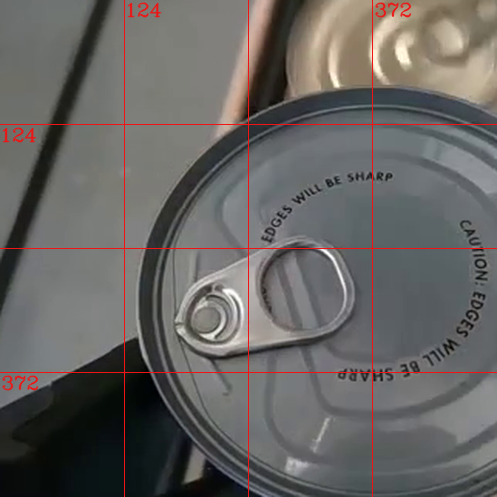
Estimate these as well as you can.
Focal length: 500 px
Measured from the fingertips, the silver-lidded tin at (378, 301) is 2.7 cm away.
